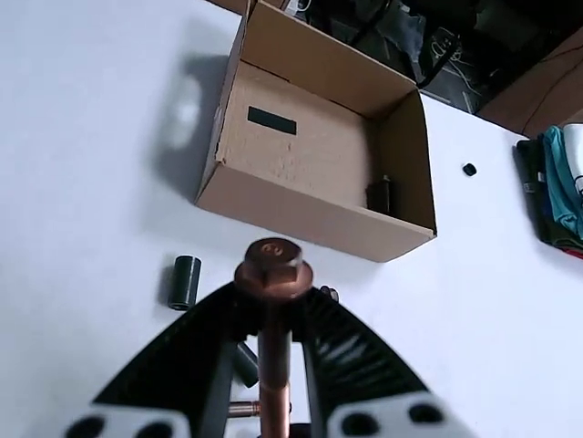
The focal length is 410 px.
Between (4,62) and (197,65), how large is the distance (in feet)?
0.517

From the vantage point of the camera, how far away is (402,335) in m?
0.357

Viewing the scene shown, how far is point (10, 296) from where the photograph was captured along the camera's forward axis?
0.793ft

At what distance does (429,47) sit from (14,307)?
2.512 meters

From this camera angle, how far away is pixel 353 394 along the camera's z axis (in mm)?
82

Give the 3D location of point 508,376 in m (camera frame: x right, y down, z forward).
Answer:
(0.206, 0.150, 0.391)

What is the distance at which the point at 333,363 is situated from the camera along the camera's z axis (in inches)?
3.58

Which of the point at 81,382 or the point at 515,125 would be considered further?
the point at 515,125

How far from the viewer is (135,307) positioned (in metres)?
0.270

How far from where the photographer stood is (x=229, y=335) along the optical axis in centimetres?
10.3

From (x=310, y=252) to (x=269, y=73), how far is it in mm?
203

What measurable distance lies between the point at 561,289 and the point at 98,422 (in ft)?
1.832

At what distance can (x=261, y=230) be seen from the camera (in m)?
0.344

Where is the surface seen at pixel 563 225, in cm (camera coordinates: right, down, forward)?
(33.9, 1.0, 51.5)

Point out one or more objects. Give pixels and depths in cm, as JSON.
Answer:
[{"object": "copper bolt", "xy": [271, 274], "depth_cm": 11.4}]

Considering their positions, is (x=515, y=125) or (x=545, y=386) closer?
(x=545, y=386)

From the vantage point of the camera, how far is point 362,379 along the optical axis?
8.6 cm

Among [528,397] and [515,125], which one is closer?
[528,397]
